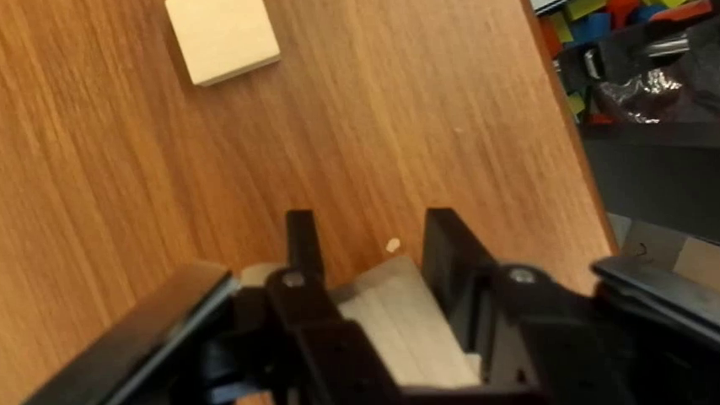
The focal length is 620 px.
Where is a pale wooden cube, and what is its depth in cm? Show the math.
Location: (223, 29)
Edge pixels: (179, 44), (266, 13)
Size in pixels = √((266 - 179)² + (44 - 13)²) = 92 px
Real size ≈ 3.1 cm
Depth = focal length × real size / size in pixels = 620 × 3.1 / 92 = 20.9 cm
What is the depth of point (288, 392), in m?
0.121
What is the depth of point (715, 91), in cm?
88.6
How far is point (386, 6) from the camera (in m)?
0.233
